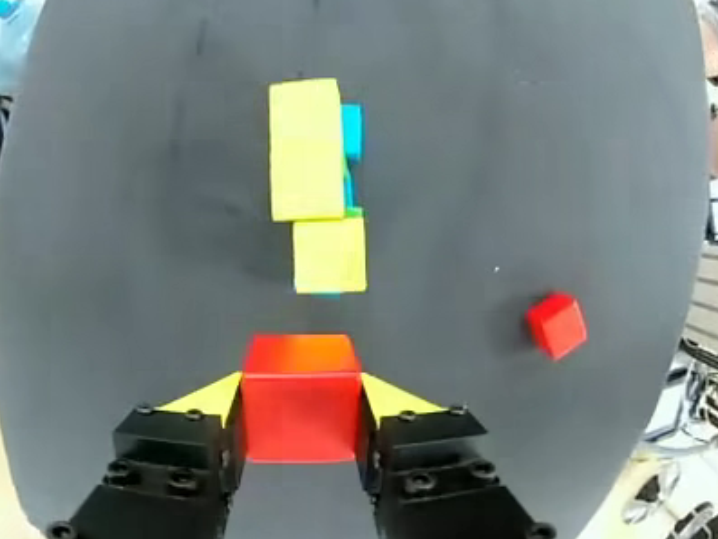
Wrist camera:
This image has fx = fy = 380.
### depth check: the red cube at (x=301, y=406) beyond the spot at (x=424, y=299)? True or false?
false

### Which one's further back, the spot at (x=384, y=494) or the spot at (x=165, y=140)?
the spot at (x=165, y=140)

### Say which is more distant from the camera: the spot at (x=259, y=364) or the spot at (x=612, y=232).
the spot at (x=612, y=232)

### How much distance separates the camera from the spot at (x=400, y=319)? I need it in cm.
25.6 cm

### Depth to the spot at (x=368, y=152), please. I need it in cm.
24.1 cm

